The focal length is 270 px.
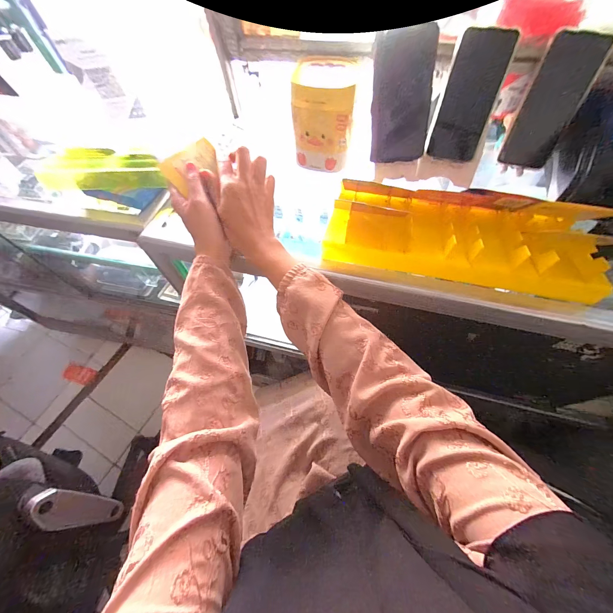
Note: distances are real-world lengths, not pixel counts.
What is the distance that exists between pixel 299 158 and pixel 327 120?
3.28 inches

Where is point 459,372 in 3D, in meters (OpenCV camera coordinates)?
(0.424, 0.183, 0.759)

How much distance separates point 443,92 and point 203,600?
65.2 cm

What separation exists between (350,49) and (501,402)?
2.679 feet

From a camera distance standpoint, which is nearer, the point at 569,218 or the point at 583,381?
the point at 569,218

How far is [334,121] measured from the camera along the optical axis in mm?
425

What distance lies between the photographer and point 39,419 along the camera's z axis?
3.710 feet

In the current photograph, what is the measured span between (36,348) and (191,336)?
5.238ft

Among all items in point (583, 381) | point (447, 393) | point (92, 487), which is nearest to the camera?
point (447, 393)

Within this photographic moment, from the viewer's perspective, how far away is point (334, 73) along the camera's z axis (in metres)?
0.43

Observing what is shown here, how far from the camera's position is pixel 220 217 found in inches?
14.25

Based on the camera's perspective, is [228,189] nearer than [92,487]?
Yes

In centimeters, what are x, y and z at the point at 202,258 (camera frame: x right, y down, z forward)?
(-13.5, -6.2, 35.5)

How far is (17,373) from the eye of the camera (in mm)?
1300

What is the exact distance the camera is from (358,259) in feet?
1.23

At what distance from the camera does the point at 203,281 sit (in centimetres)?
34.5

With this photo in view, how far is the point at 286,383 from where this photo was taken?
0.74 meters

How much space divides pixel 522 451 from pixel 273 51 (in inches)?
39.25

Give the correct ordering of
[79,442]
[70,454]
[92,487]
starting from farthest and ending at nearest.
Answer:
[79,442]
[70,454]
[92,487]

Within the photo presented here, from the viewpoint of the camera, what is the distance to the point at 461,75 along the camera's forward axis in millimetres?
401

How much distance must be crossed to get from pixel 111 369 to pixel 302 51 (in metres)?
1.45

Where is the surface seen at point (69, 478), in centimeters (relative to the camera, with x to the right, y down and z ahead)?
(-54.3, 39.2, 62.6)
